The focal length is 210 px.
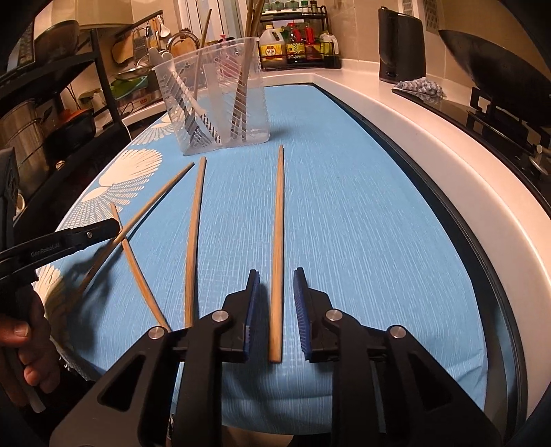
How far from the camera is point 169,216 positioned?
0.19 metres

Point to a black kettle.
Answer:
(401, 47)

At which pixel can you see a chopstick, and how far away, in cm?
[277,248], 14.7 cm

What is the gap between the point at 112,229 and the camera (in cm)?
15.9

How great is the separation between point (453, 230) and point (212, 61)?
31.7cm

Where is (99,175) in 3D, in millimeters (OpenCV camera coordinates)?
(-339, -97, 295)

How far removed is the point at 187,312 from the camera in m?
0.12

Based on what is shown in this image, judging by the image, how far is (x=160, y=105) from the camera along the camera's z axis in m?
0.64

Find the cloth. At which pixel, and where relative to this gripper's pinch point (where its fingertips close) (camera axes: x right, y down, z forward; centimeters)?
[362, 224], offset (6.6, -3.8, 2.6)

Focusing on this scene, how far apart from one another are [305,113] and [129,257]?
1.224 feet

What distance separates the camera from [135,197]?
9.24 inches

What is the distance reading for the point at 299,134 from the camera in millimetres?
288

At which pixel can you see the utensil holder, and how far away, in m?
[220,100], 0.241 m

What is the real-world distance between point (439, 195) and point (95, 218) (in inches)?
16.01

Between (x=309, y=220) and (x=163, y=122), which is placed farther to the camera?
(x=163, y=122)

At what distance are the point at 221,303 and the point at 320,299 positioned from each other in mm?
64

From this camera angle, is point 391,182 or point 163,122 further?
point 163,122

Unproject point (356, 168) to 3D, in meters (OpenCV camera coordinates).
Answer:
(0.088, -0.062, 0.211)

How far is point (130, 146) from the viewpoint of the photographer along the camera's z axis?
372 millimetres

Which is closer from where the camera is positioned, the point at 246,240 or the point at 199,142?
the point at 246,240

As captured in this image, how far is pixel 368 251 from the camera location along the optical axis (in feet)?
0.45
